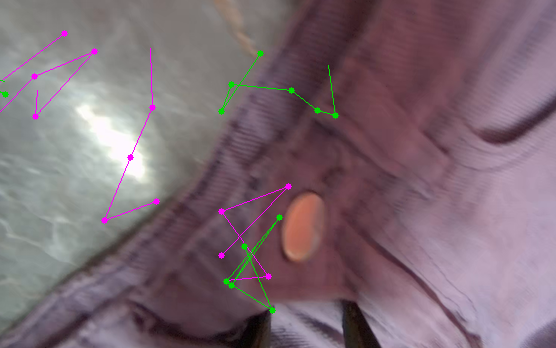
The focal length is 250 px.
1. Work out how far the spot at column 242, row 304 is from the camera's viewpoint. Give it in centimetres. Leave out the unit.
9.1
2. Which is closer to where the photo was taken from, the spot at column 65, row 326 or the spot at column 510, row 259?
spot at column 65, row 326
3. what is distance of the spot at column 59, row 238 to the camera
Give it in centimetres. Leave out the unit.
8.0
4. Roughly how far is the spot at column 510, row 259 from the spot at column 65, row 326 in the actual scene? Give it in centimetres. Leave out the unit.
17.9
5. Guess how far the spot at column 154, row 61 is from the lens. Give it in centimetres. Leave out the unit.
6.6
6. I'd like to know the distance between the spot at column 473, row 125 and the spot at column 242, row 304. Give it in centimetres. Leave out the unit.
10.1
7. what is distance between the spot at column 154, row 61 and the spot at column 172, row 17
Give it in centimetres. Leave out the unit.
1.1
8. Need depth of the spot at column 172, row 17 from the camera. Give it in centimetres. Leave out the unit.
6.3
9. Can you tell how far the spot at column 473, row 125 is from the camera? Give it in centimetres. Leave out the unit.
8.3
